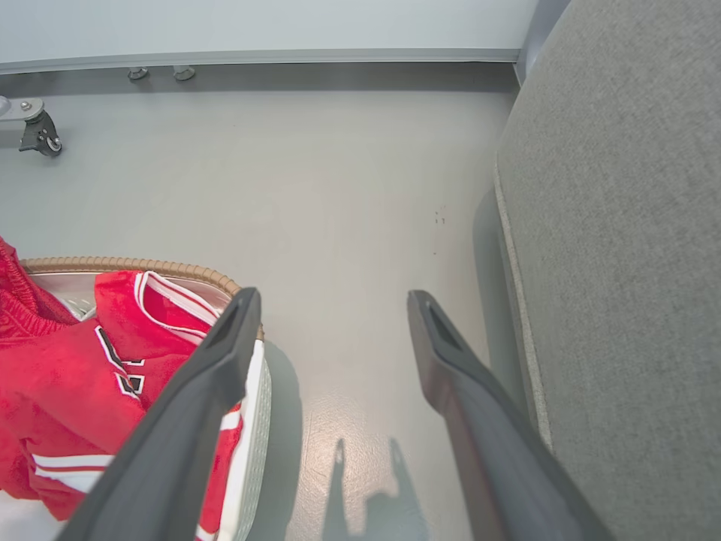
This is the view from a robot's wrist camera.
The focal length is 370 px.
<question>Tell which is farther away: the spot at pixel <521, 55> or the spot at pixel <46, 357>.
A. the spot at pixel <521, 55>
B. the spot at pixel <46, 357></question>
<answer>A.</answer>
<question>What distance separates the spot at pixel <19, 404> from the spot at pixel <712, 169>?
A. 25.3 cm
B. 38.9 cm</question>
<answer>B.</answer>
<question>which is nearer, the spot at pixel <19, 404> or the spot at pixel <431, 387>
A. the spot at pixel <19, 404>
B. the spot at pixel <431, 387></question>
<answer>B.</answer>
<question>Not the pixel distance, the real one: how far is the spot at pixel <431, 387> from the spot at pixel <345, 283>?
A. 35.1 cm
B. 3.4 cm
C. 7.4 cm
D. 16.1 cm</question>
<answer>A.</answer>
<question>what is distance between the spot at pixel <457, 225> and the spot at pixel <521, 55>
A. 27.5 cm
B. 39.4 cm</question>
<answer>A.</answer>
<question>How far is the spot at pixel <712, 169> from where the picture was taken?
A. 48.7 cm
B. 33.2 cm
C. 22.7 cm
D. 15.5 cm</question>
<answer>D.</answer>
